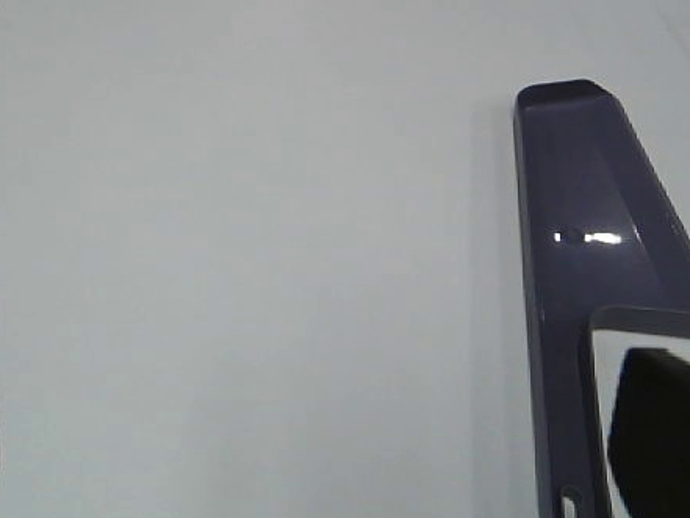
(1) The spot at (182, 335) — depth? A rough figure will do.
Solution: 42 centimeters
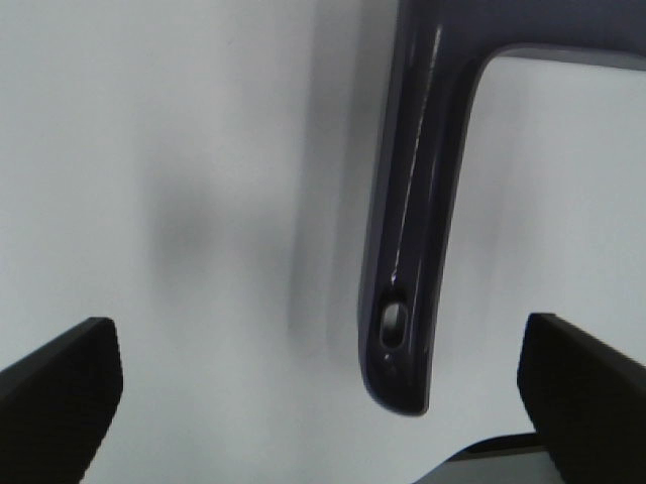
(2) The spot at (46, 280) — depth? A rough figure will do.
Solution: 22 centimeters
